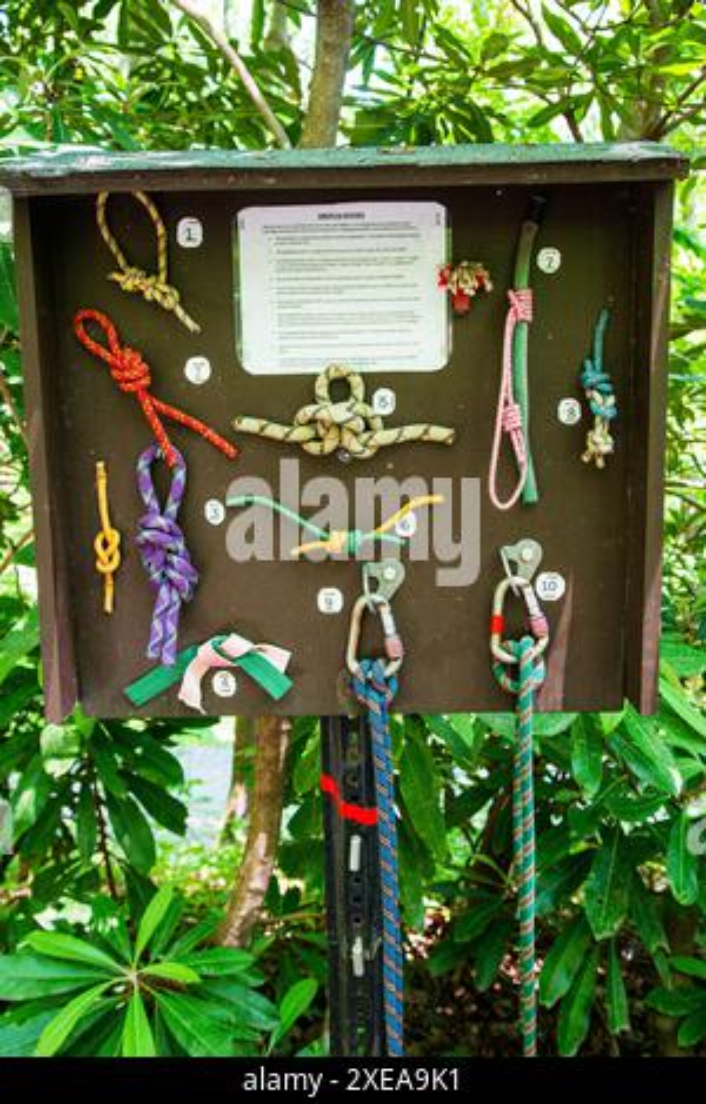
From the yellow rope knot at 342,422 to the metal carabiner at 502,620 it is 0.33 metres.
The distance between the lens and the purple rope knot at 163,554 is 1.97 metres.
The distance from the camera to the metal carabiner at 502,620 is 2.00 metres.
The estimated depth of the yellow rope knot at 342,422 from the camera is 1.94 metres.
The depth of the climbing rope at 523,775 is 2.06 metres.
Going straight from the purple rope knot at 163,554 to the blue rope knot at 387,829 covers 0.46 metres.
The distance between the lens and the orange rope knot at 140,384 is 1.96 metres.
